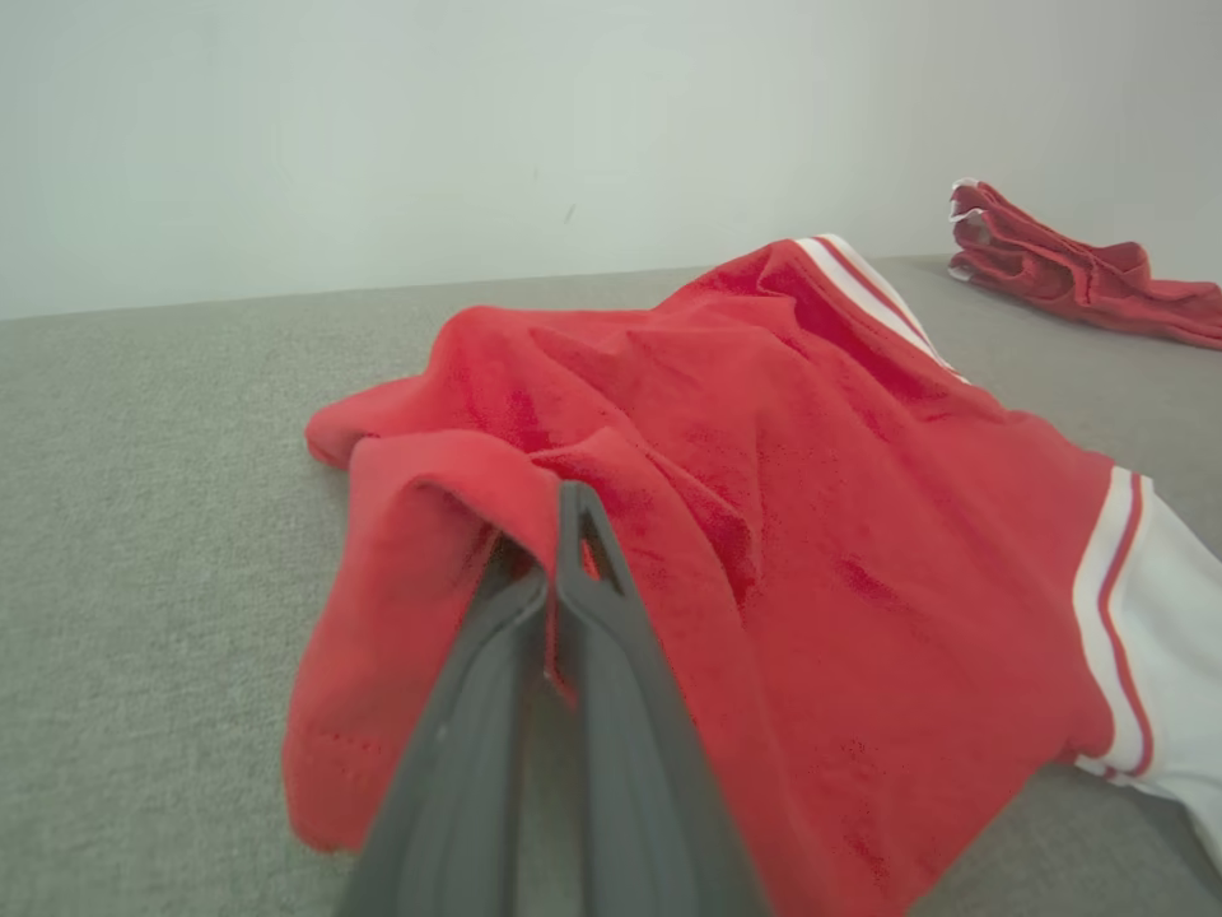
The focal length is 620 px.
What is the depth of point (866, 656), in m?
0.176
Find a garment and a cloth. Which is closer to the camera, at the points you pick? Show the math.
Garment: at (947, 613), depth ≈ 18.4 cm
Cloth: at (1083, 282), depth ≈ 37.2 cm
Compare the depths: 18.4 < 37.2
Closer: garment
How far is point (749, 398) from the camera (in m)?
0.206
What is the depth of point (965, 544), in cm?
21.0
